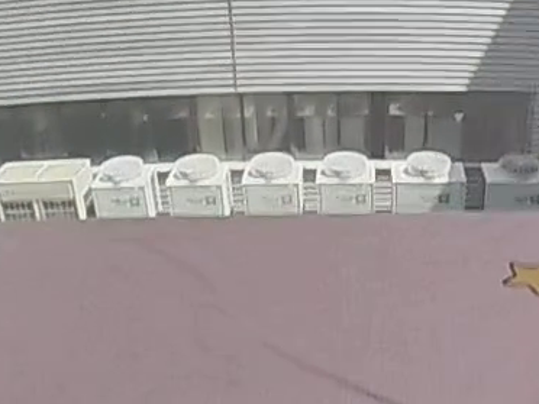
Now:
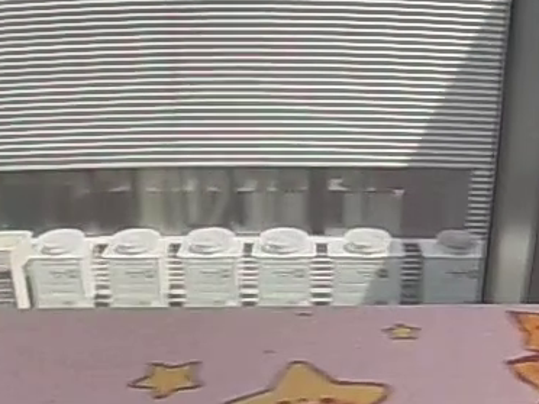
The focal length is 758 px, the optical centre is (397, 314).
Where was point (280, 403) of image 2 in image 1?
out of view
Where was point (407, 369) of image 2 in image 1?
out of view
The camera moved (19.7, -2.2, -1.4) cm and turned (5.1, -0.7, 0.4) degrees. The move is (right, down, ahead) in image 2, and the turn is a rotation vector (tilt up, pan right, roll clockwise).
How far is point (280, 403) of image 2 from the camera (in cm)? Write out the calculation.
Same point in image 1: out of view, so can't triangulate
Depth by eye ≈ 39.9 cm
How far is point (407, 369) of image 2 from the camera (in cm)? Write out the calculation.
Same point in image 1: out of view, so can't triangulate
Depth by eye ≈ 42.6 cm
